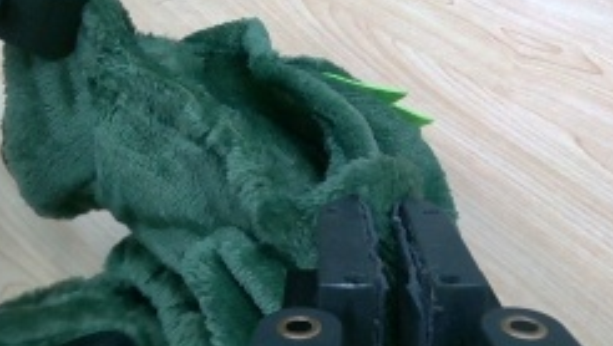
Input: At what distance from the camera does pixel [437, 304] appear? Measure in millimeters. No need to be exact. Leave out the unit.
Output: 74
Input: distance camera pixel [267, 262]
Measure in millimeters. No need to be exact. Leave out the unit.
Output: 104
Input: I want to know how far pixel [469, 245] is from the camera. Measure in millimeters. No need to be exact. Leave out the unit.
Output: 217
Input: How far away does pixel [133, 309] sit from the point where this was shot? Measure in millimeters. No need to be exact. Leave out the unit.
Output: 178
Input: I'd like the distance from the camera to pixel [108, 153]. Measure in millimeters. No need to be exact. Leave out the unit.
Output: 146
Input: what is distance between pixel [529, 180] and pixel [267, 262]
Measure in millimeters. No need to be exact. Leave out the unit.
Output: 169
